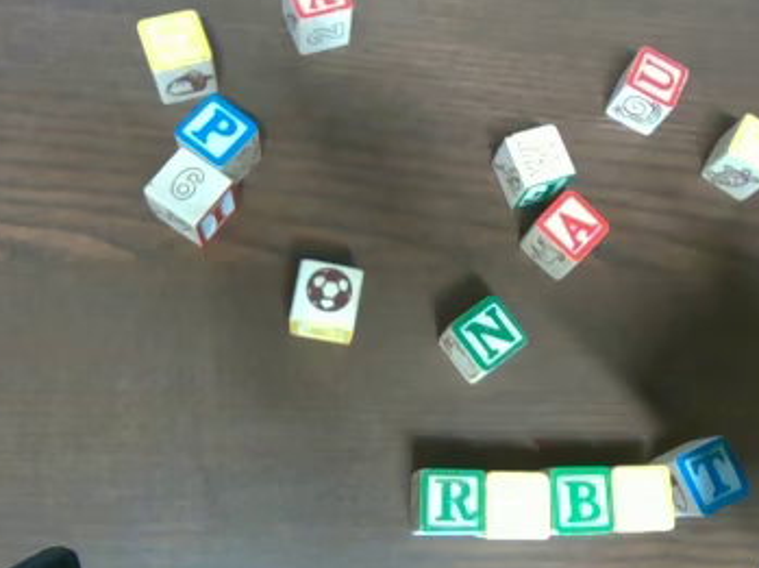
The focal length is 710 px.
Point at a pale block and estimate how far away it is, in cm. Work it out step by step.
Location: (516, 490)
Edges: (518, 473), (518, 538)
Apparent size = 538 - 473 = 65 px
Actual size: about 2.9 cm
Distance from the camera = focal length * actual size / apparent size = 710 * 2.9 / 65 = 31.7 cm
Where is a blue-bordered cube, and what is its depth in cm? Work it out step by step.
Location: (216, 131)
Edges: (190, 113), (260, 160)
Apparent size = sqrt((260 - 190)^2 + (160 - 113)^2) = 84 px
Actual size: about 4.0 cm
Distance from the camera = focal length * actual size / apparent size = 710 * 4.0 / 84 = 33.8 cm
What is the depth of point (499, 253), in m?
0.38
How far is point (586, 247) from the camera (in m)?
0.36
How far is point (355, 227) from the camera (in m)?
0.37
